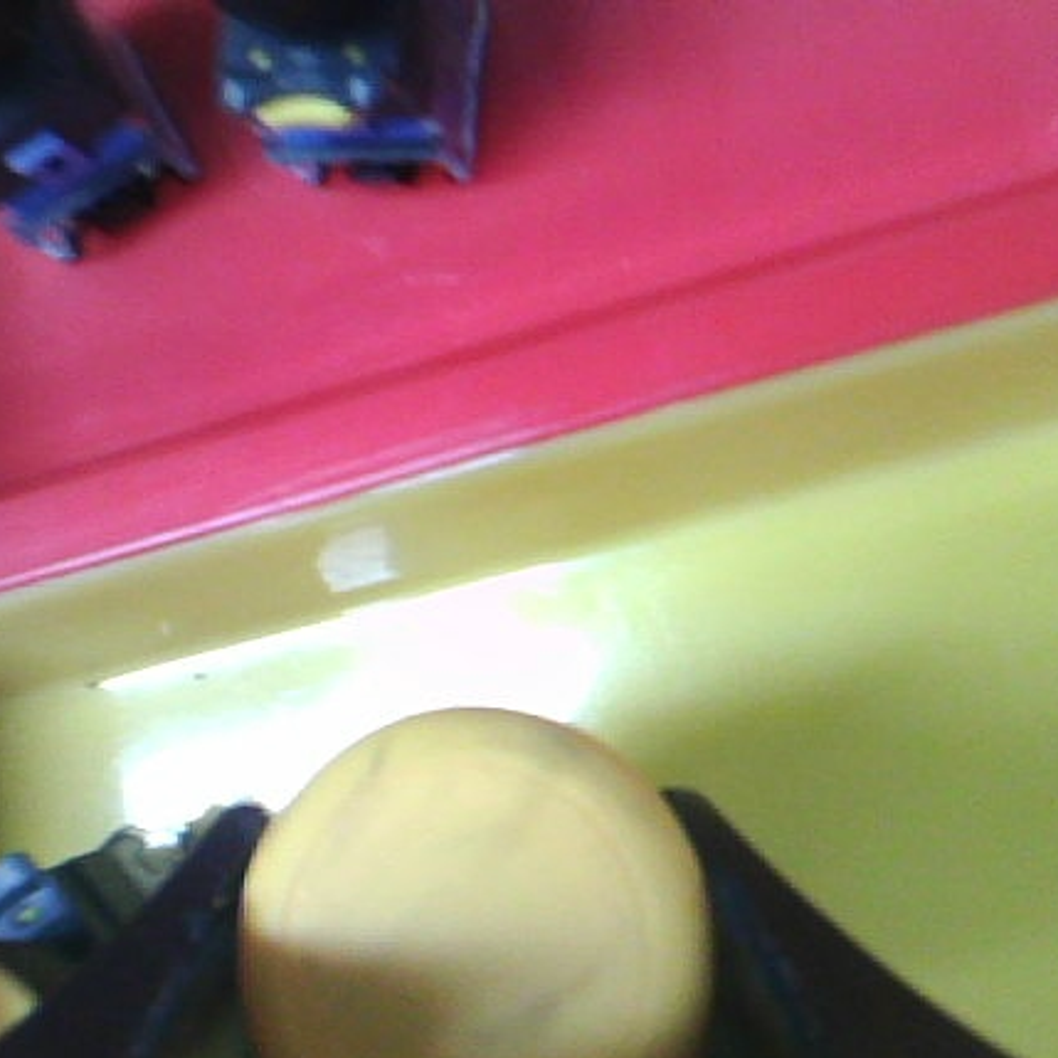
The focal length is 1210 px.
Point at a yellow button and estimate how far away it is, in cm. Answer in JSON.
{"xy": [477, 943], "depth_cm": 8.8}
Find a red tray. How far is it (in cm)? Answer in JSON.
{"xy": [731, 191], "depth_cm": 19.2}
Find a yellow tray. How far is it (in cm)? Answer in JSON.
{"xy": [911, 598], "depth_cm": 18.2}
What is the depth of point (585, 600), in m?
0.192
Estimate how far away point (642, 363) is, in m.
0.163
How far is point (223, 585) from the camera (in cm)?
18.6
